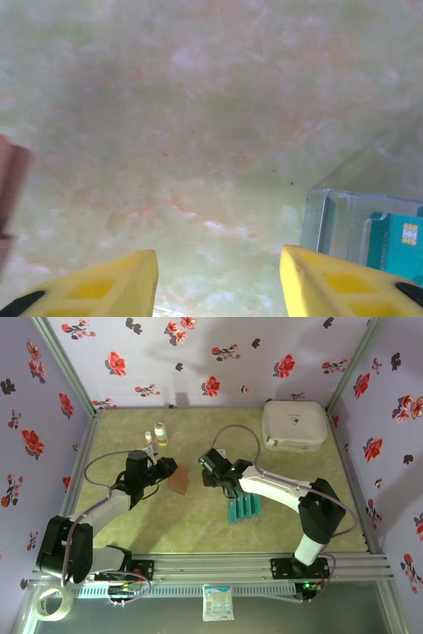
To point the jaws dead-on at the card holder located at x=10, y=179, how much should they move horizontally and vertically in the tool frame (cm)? 9.2 left / 1.7 up
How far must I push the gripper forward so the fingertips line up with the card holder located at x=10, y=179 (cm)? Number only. 2.9
